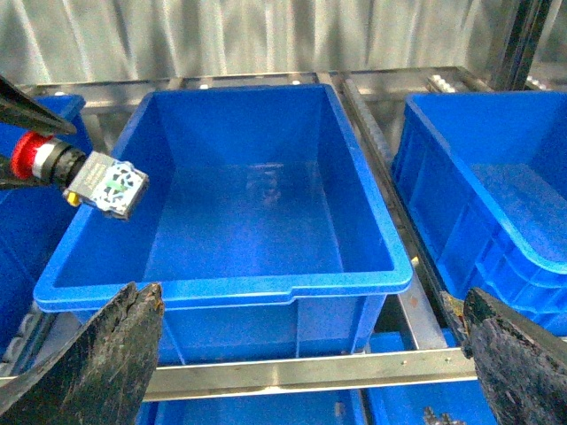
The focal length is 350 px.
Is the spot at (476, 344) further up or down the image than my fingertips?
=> down
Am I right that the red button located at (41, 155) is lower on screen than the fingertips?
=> no
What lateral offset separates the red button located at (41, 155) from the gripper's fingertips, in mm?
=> left by 174
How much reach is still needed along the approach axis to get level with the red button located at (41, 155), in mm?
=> 152
